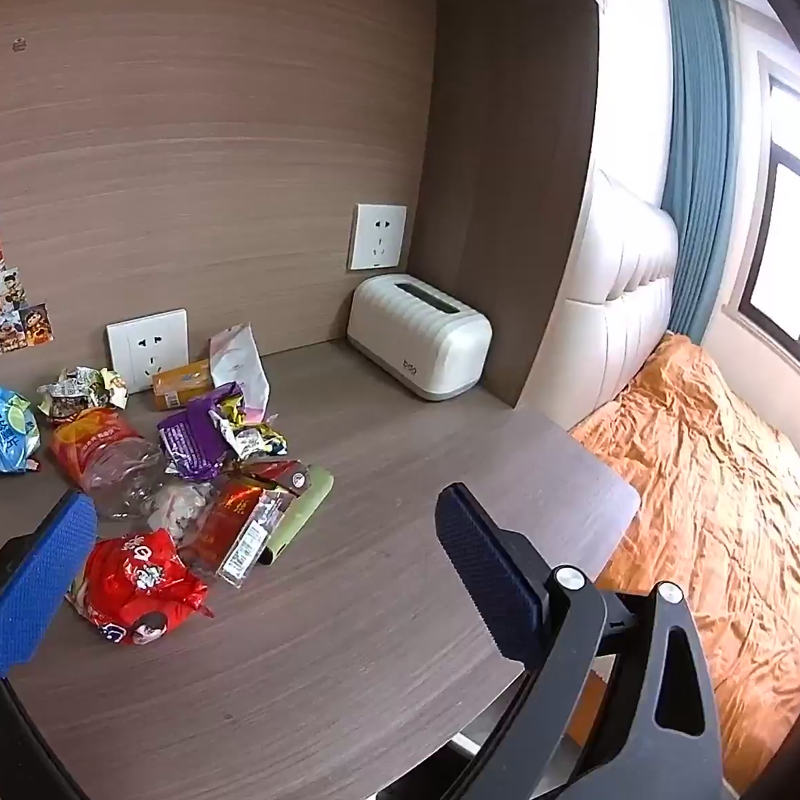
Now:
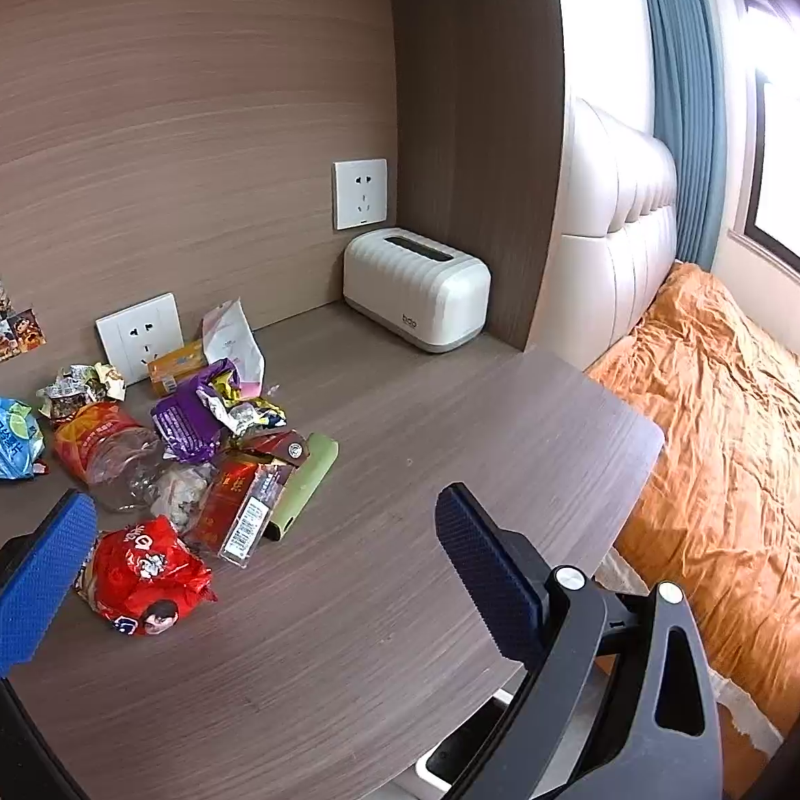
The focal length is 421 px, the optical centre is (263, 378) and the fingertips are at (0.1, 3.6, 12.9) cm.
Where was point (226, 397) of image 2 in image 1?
[232, 420]
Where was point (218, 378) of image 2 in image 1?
[227, 401]
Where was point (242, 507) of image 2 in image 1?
[243, 528]
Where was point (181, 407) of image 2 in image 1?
[190, 425]
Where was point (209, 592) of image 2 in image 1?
[204, 608]
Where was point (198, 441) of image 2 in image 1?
[203, 460]
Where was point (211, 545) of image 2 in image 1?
[210, 563]
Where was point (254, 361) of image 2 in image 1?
[259, 388]
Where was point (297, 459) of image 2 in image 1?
[299, 489]
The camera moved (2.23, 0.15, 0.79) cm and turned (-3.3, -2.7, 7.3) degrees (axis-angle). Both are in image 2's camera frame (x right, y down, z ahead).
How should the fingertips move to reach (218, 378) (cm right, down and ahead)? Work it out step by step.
In image 1: (227, 401)
Lens distortion: small
Corrected for the turn = (227, 401) rotated by (3.3, 2.7, -7.3) degrees = (249, 380)
Disparity in x = 249 - 218 = 31 px
Pixels from centre = 249 - 263 = -14 px
Depth = (focal length * move right - pixels from centre * move ahead) / disparity = (421 * 2.23 - (-14) * 0.79) / 31 = (938.83 - (-11.06)) / 31 = 949.89 / 31 = 30.6 cm
Right of the camera = (x - centre x) * depth / focal length = (218 - 263) * 30.6 / 421 = -3.3 cm
Down from the camera = (y - centre y) * depth / focal length = (378 - 378) * 30.6 / 421 = 0.0 cm
From the fingertips = (right, down, depth) - fingertips = (-3.3, 0.0, 30.6) - (0.1, 3.6, 12.9) = (-3.4, -3.6, 17.7) cm
Between the fingers? no
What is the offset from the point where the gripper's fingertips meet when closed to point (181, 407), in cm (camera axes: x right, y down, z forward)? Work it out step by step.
In image 1: (190, 425)
Lens distortion: small
Corrected for the turn = (190, 425) rotated by (3.3, 2.7, -7.3) degrees = (216, 408)
Disparity in x = 216 - 181 = 35 px
Pixels from centre = 216 - 263 = -47 px
Depth = (focal length * move right - pixels from centre * move ahead) / disparity = (421 * 2.23 - (-47) * 0.79) / 35 = (938.83 - (-37.13)) / 35 = 975.96 / 35 = 27.9 cm
Right of the camera = (x - centre x) * depth / focal length = (181 - 263) * 27.9 / 421 = -5.4 cm
Down from the camera = (y - centre y) * depth / focal length = (407 - 378) * 27.9 / 421 = 1.9 cm
From the fingertips = (right, down, depth) - fingertips = (-5.4, 1.9, 27.9) - (0.1, 3.6, 12.9) = (-5.5, -1.7, 15.0) cm
Between the fingers? no
